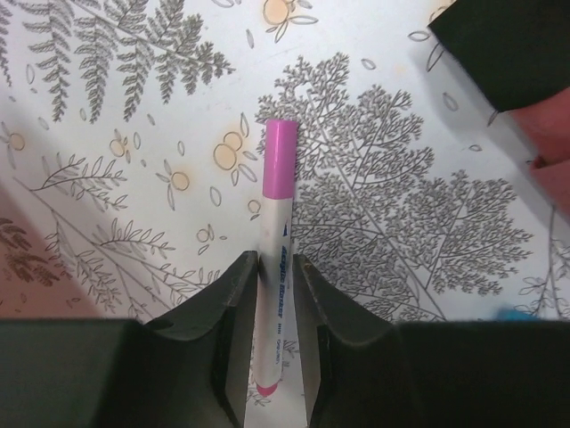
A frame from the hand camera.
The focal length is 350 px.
the surface at 513,208 to the surface at 254,259 dist (m): 0.100
the surface at 479,269 to the surface at 220,24 dist (m): 0.142
the surface at 290,234 to the surface at 339,242 dist (m): 0.021
depth separation the surface at 513,208 to the surface at 183,216 (m): 0.030
camera range to the surface at 339,242 (m): 0.147
